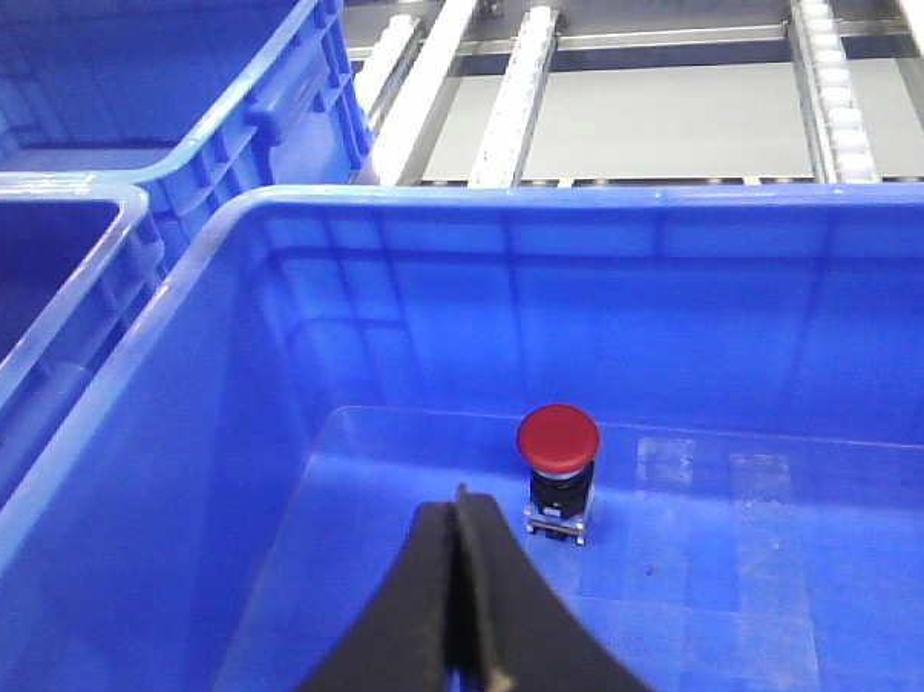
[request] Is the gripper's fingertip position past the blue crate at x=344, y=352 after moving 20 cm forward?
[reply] No.
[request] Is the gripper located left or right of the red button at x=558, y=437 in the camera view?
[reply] left
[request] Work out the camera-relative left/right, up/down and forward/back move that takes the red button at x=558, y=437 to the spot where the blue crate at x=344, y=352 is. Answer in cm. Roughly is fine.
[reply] left 11; up 4; forward 9
